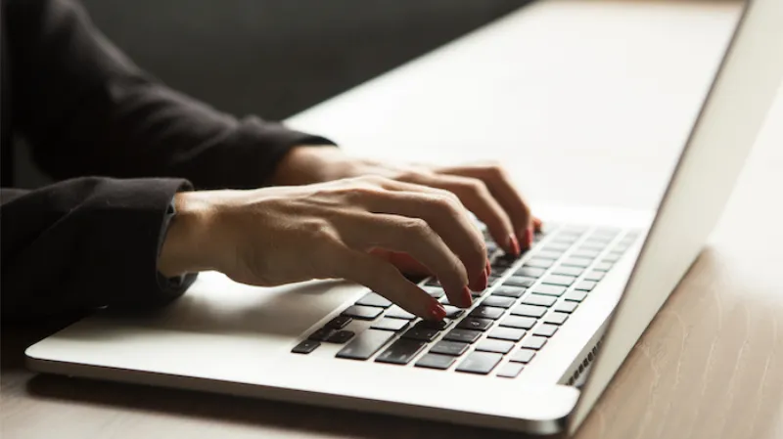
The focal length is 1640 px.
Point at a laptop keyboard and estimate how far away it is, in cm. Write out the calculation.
Pixel: (491, 313)
Opposite edges: (292, 351), (638, 234)
Size in the image = √((638 - 292)² + (351 - 234)²) = 365 px
Real size ≈ 22.0 cm
Distance from the camera = focal length · real size / size in the image = 1640 · 22.0 / 365 = 98.8 cm
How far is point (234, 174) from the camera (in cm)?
129.2
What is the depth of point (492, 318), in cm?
98.4
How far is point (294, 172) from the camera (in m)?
1.273
